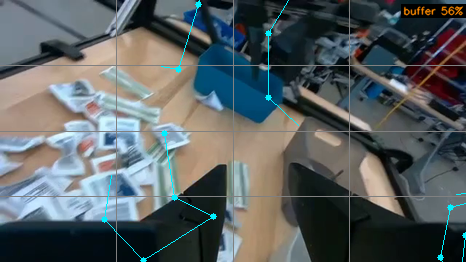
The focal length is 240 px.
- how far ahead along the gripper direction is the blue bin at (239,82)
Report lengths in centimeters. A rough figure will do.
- about 36 centimeters
